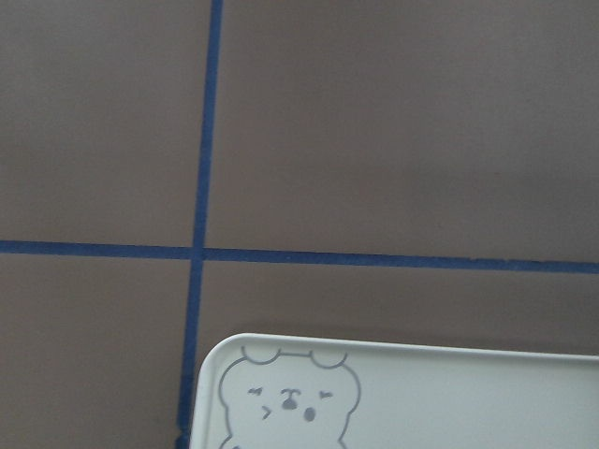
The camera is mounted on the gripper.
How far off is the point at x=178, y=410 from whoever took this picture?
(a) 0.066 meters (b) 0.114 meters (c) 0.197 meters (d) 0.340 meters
d
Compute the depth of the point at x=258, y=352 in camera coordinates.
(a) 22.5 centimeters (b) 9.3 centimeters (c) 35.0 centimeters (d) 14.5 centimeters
c
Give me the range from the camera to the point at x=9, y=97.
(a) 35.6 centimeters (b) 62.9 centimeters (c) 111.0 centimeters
a
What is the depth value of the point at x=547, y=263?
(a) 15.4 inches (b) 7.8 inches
a
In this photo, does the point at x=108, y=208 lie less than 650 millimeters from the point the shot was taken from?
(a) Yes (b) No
a
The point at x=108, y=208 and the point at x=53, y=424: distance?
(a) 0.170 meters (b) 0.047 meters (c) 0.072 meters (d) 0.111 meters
a
